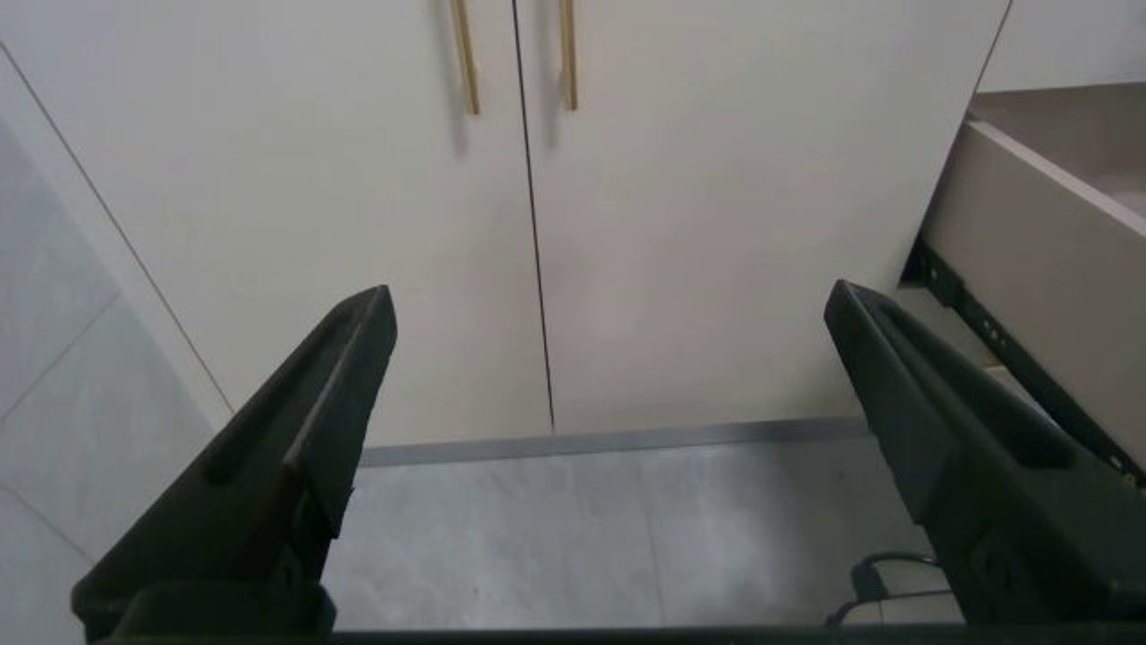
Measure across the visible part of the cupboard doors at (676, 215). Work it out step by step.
Physical size: about 40.7 cm
Edges: (536, 215), (921, 215)
Size in the image = 921 - 536 = 385 px
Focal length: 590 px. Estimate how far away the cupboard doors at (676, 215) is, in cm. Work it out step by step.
Distance = focal length * physical size / size in the image = 590 * 40.7 / 385 = 62.4 cm
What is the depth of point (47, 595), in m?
0.53
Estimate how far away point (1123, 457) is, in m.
0.43
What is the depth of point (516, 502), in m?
0.86
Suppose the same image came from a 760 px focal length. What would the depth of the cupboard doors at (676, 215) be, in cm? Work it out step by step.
Distance = focal length * physical size / size in the image = 760 * 40.7 / 385 = 80.3 cm
